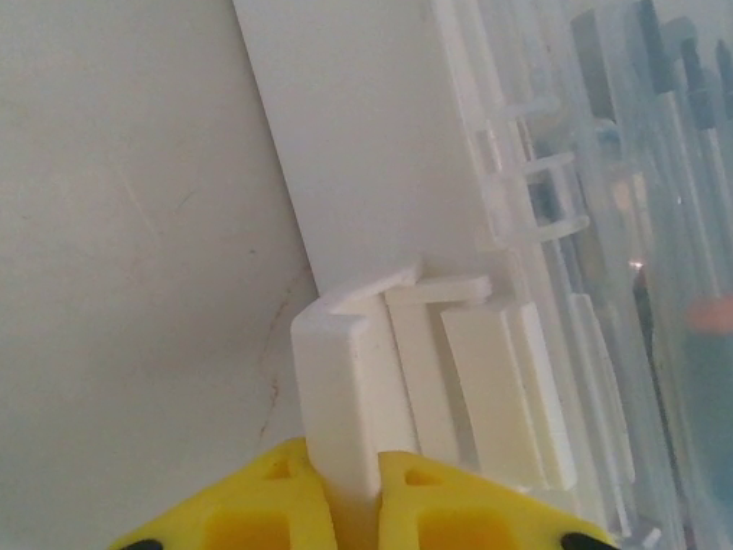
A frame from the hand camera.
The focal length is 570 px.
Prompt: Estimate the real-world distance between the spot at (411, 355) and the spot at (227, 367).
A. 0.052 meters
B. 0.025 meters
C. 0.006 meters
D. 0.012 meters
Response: A

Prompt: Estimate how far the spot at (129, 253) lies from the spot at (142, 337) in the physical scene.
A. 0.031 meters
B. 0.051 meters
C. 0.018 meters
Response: C

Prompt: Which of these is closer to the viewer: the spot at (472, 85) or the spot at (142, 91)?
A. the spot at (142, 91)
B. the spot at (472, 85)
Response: B

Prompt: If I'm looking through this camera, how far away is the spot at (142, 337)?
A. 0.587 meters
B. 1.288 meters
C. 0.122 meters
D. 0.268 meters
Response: C

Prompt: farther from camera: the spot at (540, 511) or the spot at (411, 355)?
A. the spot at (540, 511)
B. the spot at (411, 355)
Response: B

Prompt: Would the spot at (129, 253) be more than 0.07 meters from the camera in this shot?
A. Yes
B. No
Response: A

